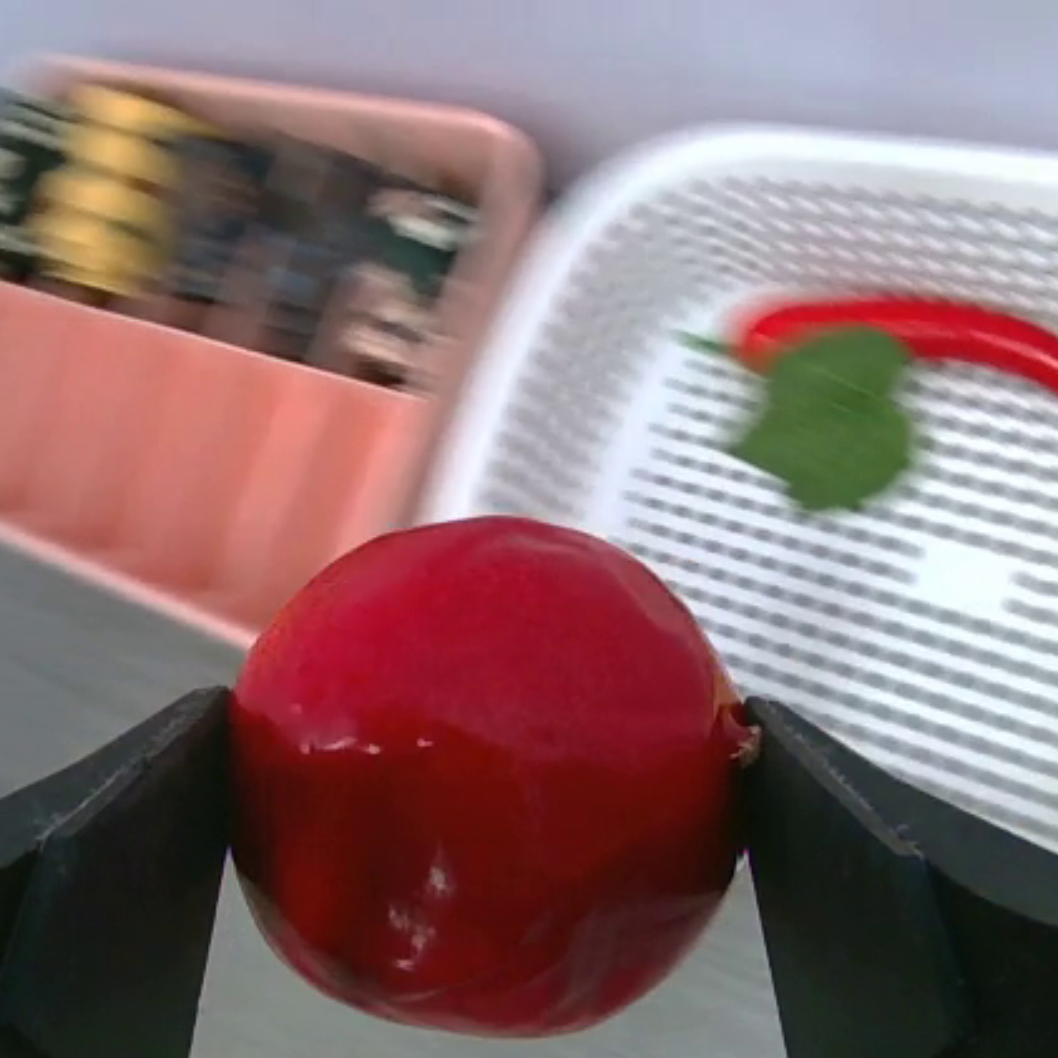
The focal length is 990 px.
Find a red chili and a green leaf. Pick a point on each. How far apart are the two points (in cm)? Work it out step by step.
Red chili: at (941, 327), depth: about 38.3 cm
Green leaf: at (835, 433), depth: about 39.2 cm
Difference across the image: about 5.5 cm
Depth difference = 39.2 - 38.3 = 0.9 cm
Total distance = sqrt(difference across the image^2 + depth difference^2) = sqrt(5.5^2 + 0.9^2) = 5.6 cm
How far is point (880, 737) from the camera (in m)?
0.380
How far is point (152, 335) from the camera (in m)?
0.487
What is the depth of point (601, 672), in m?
0.120
